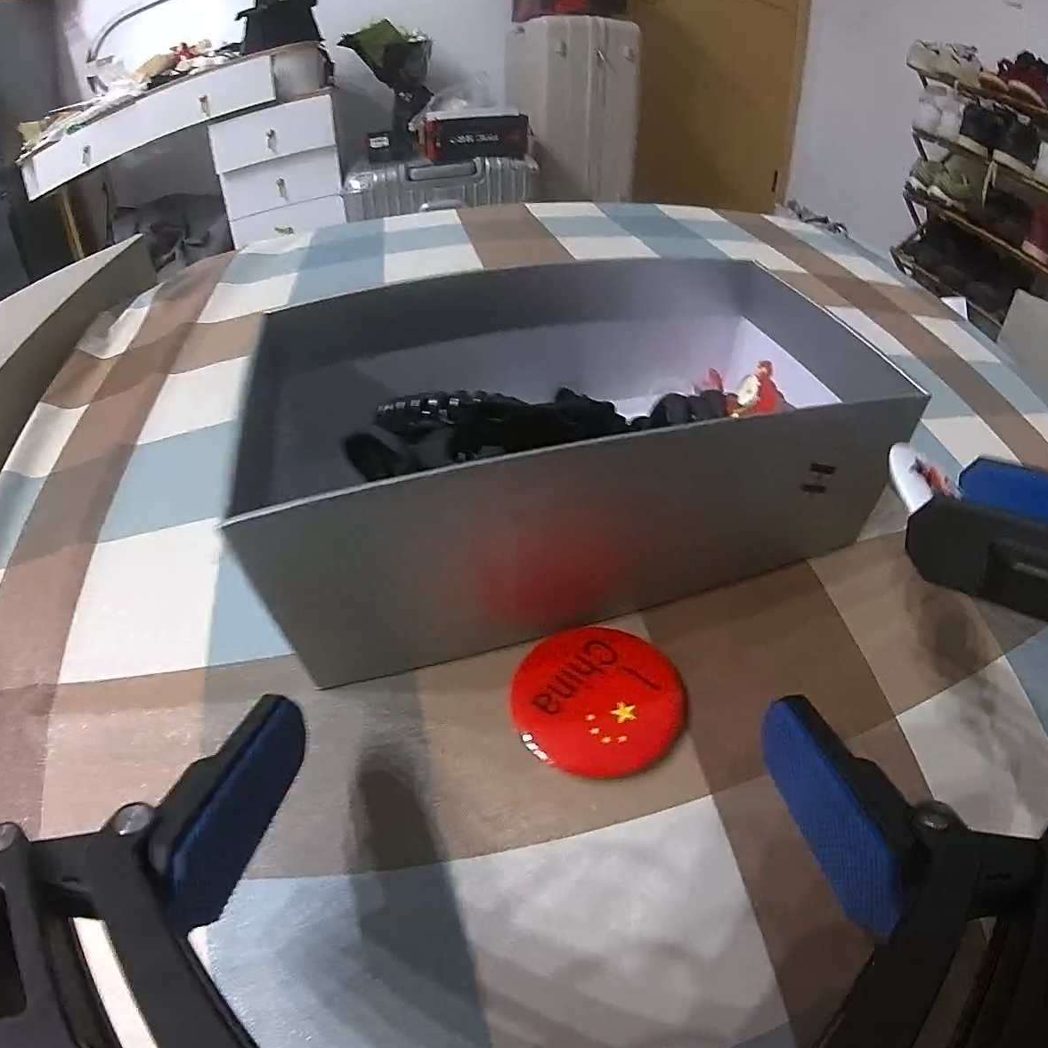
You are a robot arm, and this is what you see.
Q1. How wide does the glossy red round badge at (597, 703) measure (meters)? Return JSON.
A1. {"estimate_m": 0.044}

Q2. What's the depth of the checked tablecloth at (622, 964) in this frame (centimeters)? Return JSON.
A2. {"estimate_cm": 9.3}

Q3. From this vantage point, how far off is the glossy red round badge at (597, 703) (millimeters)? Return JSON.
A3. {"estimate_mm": 128}

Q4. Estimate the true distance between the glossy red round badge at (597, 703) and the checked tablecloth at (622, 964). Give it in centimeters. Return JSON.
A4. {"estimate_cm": 6.4}

